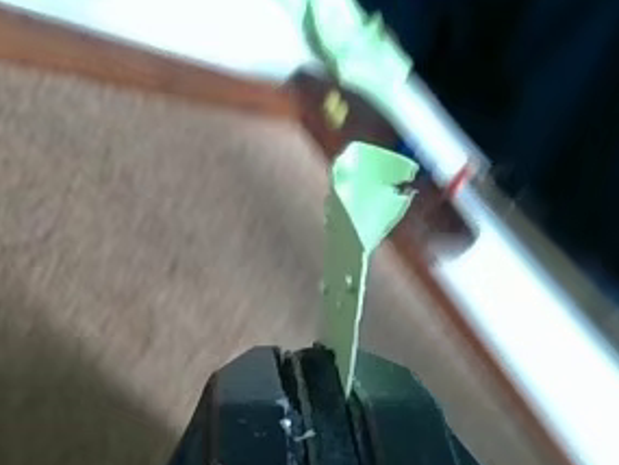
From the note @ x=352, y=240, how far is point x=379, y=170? 0.4 inches
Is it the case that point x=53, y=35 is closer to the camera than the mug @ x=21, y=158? no mug in view
